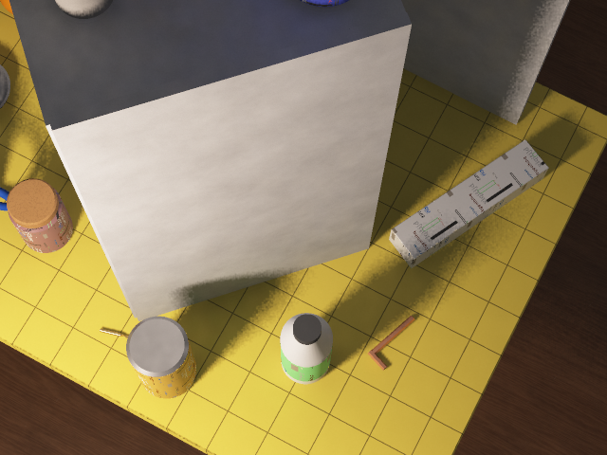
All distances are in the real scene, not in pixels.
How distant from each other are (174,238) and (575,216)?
124.6cm

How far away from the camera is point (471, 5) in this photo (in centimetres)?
131.3

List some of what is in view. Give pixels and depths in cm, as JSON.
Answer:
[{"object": "jar", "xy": [39, 215], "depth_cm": 134.9}, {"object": "bottle", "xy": [305, 348], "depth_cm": 127.7}]

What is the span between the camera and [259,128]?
1018 mm

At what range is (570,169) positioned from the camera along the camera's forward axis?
1.481 m

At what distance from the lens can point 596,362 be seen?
2.175 m

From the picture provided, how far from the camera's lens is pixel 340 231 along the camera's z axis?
1348 millimetres

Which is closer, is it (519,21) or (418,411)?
(519,21)

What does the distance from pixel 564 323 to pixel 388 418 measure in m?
0.905

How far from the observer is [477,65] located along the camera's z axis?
142.0cm

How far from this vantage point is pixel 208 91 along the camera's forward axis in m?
0.923

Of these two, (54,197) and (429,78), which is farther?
(429,78)

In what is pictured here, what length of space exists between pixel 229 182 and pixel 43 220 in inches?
12.95

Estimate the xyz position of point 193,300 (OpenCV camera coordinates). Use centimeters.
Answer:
(-12.8, 8.4, 140.4)

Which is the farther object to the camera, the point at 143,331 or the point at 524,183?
the point at 524,183

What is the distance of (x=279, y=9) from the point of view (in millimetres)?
935

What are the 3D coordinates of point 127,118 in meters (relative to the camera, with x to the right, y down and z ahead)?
(-0.134, -0.082, 0.922)

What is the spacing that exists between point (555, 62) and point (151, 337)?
1.349 meters
